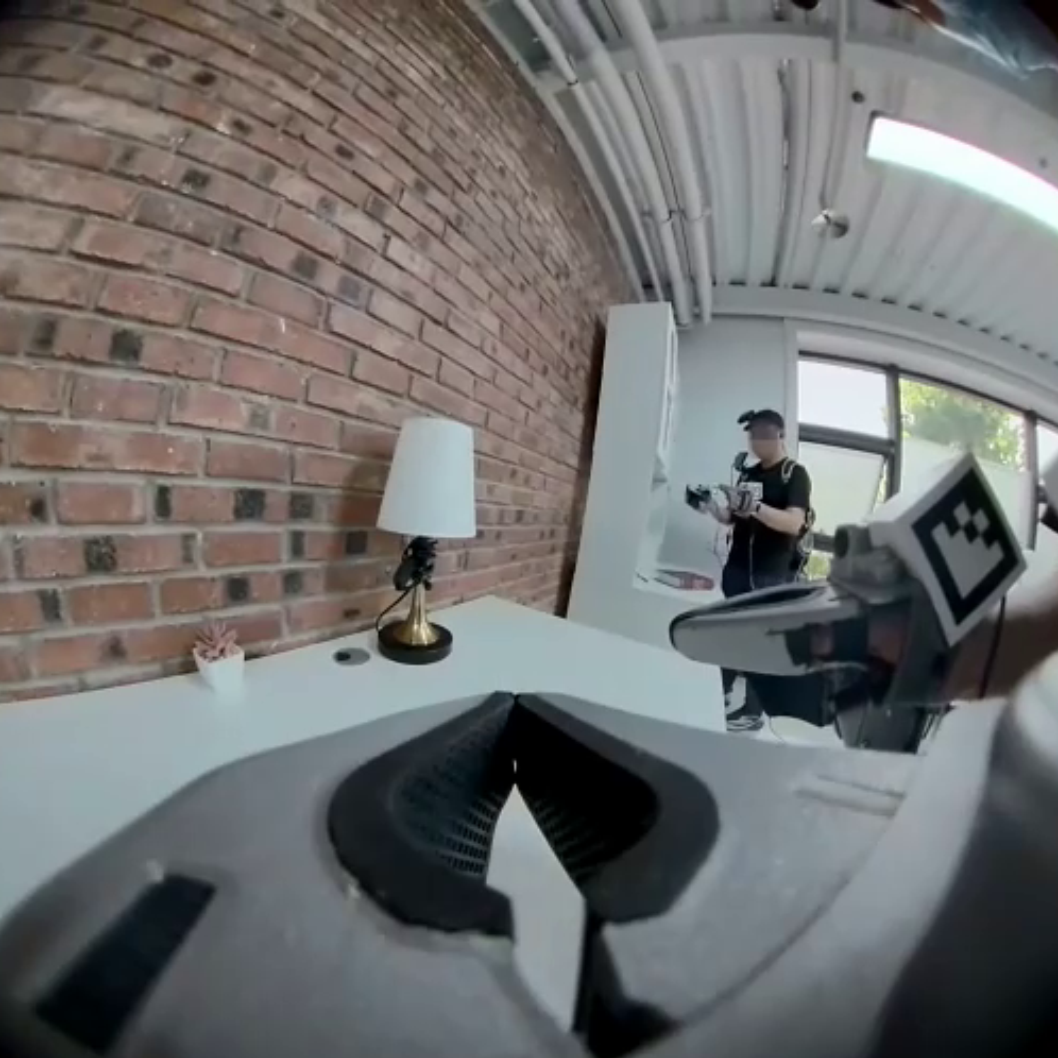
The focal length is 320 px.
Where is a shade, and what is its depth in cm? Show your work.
Location: (430, 493)
Edge pixels: (427, 419), (427, 534)
Size in pixels = 534 - 419 = 115 px
Physical size ≈ 16.9 cm
Depth = focal length × physical size / size in pixels = 320 × 16.9 / 115 = 47.0 cm
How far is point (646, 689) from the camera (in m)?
0.499
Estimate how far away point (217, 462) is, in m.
0.317
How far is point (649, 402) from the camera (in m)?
1.153
